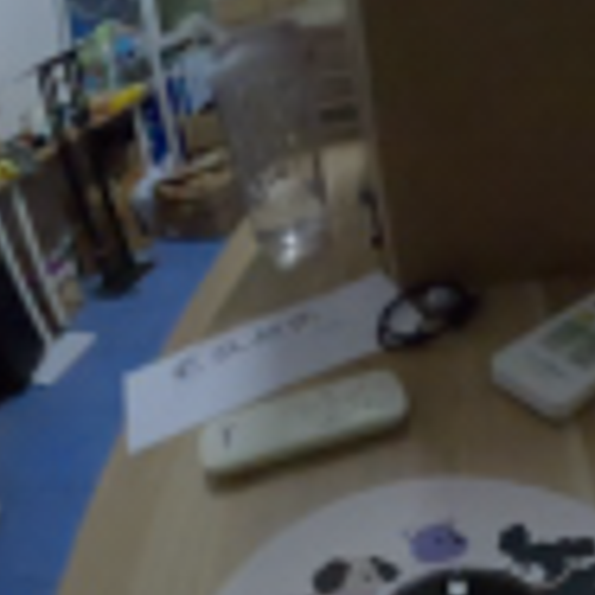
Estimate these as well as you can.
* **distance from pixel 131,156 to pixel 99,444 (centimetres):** 185
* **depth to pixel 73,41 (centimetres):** 292
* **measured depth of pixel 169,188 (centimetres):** 274
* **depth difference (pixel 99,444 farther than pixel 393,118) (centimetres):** 124
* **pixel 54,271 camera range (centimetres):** 243
